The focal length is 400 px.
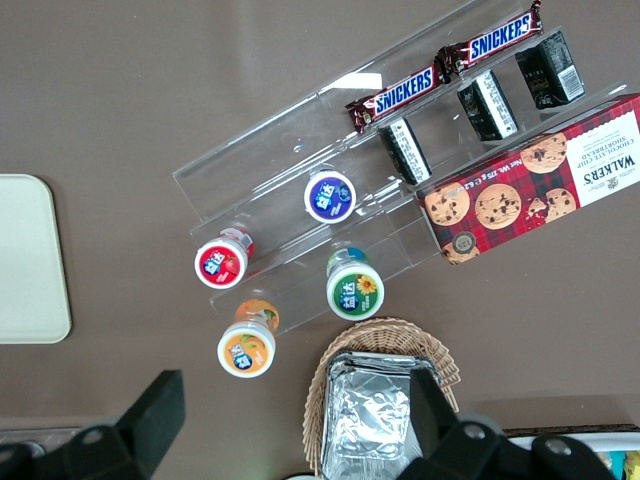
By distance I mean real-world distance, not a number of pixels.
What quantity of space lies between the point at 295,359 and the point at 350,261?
29.6cm

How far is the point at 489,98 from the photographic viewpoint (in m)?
0.396

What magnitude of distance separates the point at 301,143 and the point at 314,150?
0.81 inches

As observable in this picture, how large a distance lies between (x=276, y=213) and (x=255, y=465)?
1.404ft

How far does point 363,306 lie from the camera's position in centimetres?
38.3

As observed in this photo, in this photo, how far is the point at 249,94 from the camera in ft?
1.783

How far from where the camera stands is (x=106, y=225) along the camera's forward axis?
0.578 meters

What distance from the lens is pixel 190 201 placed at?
57.0 centimetres

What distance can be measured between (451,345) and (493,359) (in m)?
0.074

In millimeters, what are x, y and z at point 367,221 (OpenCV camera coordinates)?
(57, -21, 550)

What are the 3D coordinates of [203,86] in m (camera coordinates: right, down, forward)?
(-0.166, -0.205, 0.541)

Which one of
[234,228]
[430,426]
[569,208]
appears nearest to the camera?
[430,426]

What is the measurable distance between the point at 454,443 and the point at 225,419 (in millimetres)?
635

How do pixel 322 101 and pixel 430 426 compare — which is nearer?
pixel 430 426

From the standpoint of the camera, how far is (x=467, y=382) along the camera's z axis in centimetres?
64.5

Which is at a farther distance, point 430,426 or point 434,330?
point 434,330

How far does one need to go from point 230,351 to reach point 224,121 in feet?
1.044

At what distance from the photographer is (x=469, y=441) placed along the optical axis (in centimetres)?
9.6

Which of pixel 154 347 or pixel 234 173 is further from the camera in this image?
pixel 154 347

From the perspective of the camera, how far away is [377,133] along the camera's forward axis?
48.5 centimetres

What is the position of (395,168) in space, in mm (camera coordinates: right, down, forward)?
(91, -90, 518)

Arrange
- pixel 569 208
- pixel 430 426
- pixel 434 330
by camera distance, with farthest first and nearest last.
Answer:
pixel 434 330 > pixel 569 208 > pixel 430 426

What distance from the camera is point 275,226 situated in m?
0.579
